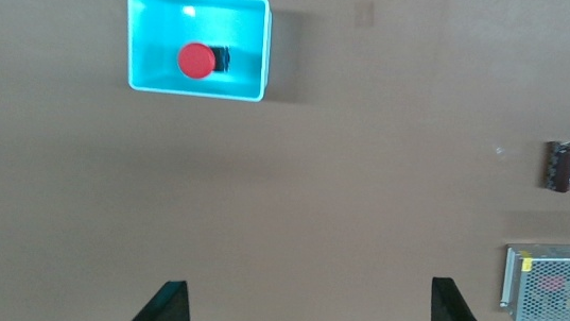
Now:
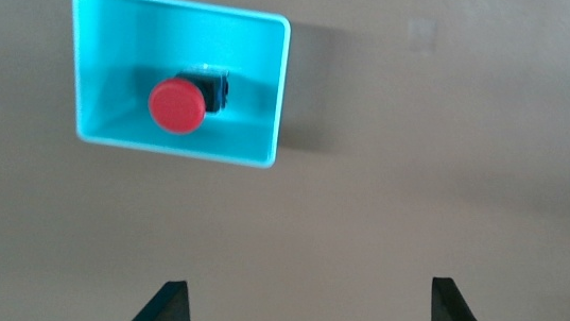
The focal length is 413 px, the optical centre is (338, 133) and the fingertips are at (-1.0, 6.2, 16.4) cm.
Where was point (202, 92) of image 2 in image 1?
[213, 51]
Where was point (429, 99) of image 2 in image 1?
[373, 58]
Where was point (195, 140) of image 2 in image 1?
[208, 86]
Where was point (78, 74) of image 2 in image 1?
[130, 44]
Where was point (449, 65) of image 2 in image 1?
[385, 32]
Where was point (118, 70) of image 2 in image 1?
[155, 45]
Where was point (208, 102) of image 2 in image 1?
[216, 61]
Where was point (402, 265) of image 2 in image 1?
[366, 189]
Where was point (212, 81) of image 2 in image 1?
[219, 48]
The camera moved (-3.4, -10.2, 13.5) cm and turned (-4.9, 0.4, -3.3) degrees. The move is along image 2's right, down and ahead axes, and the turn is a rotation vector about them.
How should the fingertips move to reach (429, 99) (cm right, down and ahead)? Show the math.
Same point in image 1: (373, 58)
Lens distortion: small
With the camera's turn undone = (373, 58) rotated by (4.9, -0.4, 3.3) degrees = (376, 23)
Parallax in y = 23 - 99 = -76 px
Pixels from centre = 23 - 133 = -110 px
Depth = (focal length × move down - pixels from centre × move ahead) / parallax = (413 × (-10.2) - (-110) × 13.5) / (-76) = (-4212.6 - (-1485)) / (-76) = -2727.6 / (-76) = 35.9 cm
Right of the camera = (x - centre x) × depth / focal length = (429 - 338) × 35.9 / 413 = 7.9 cm
Down from the camera = (y - centre y) × depth / focal length = (99 - 133) × 35.9 / 413 = -3.0 cm
Offset = (right, down, depth) - fingertips = (7.9, -3.0, 35.9) - (-1.0, 6.2, 16.4) = (8.9, -9.2, 19.5) cm
Would the fingertips close on that exact spot? no
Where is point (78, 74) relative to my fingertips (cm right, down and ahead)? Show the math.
Same point in image 1: (130, 44)
Lens distortion: small
With the camera's turn undone = (130, 44) rotated by (4.9, -0.4, 3.3) degrees = (128, -7)
Parallax in y = -7 - 74 = -81 px
Pixels from centre = -7 - 133 = -140 px
Depth = (focal length × move down - pixels from centre × move ahead) / parallax = (413 × (-10.2) - (-140) × 13.5) / (-81) = (-4212.6 - (-1890)) / (-81) = -2322.6 / (-81) = 28.7 cm
Right of the camera ≈ -18.4 cm
Down from the camera ≈ -4.1 cm
Offset = (right, down, depth) - fingertips = (-18.4, -4.1, 28.7) - (-1.0, 6.2, 16.4) = (-17.4, -10.3, 12.3) cm
Would the fingertips close on that exact spot? no
